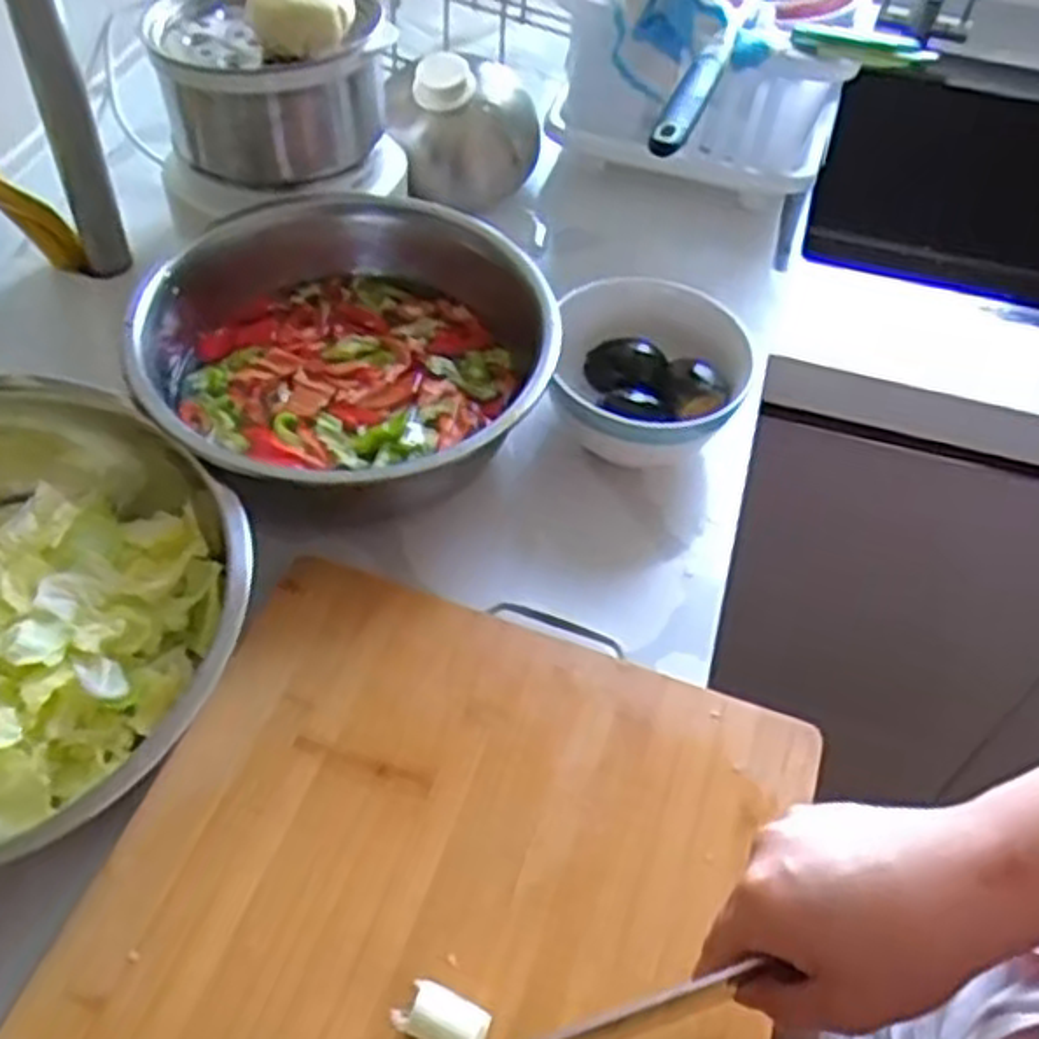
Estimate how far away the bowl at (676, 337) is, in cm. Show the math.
Edge pixels: (553, 374), (752, 374)
Actual size ≈ 13.4 cm
Size in pixels = 752 - 553 = 199 px
Focal length ≈ 1020 px
Depth = focal length · actual size / size in pixels = 1020 · 13.4 / 199 = 68.7 cm
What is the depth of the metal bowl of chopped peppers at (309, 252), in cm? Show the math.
Edge pixels: (122, 352), (559, 352)
Actual size ≈ 28.3 cm
Size in pixels = 559 - 122 = 437 px
Depth = focal length · actual size / size in pixels = 1020 · 28.3 / 437 = 66.1 cm
